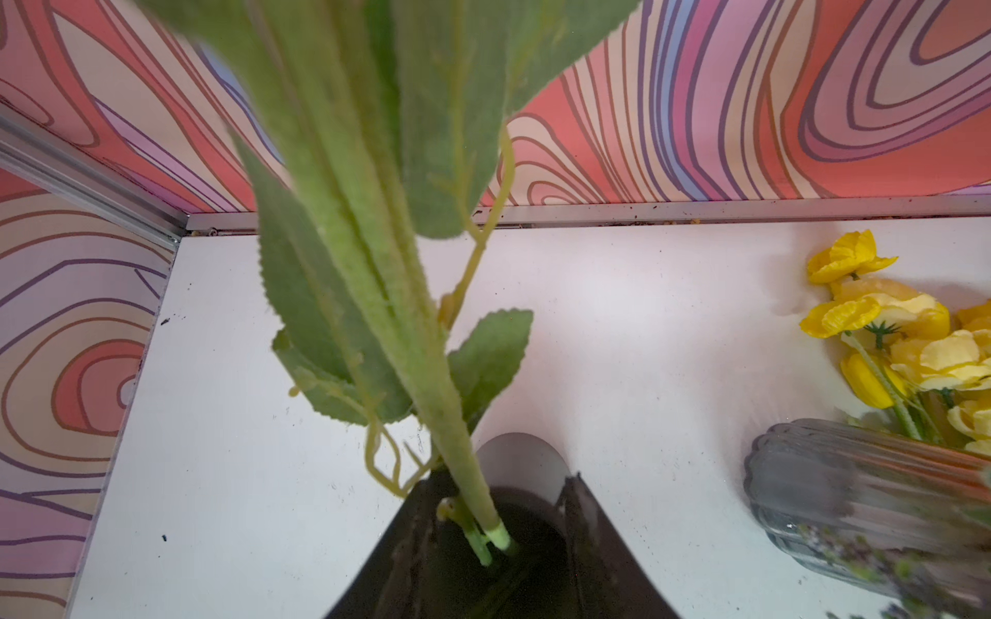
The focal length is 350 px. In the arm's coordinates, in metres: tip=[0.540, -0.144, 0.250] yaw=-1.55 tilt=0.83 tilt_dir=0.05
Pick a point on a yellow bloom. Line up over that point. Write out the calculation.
Yellow bloom: at (851, 256)
Where the gripper would land: (507, 460)
Gap right in the picture ≈ 0.312 m
Gap up in the picture ≈ 0.159 m
Picture right, in the arm's axes = (cos(yaw), sin(yaw)) = (cos(-1.55), sin(-1.55)) = (0.021, -1.000)
Picture up, in the arm's axes = (-sin(yaw), cos(yaw)) = (1.000, 0.021)
Move = gap right × picture right + gap up × picture up = 0.312 × (0.021, -1.000) + 0.159 × (1.000, 0.021) = (0.166, -0.309) m
Goal = tip + move = (0.540, -0.144) + (0.166, -0.309) = (0.706, -0.453) m
Distance to move = √(0.166² + (-0.309)²) = 0.351 m
Already lined up (within 0.02 m)? 0.351 ≥ 0.02, so no
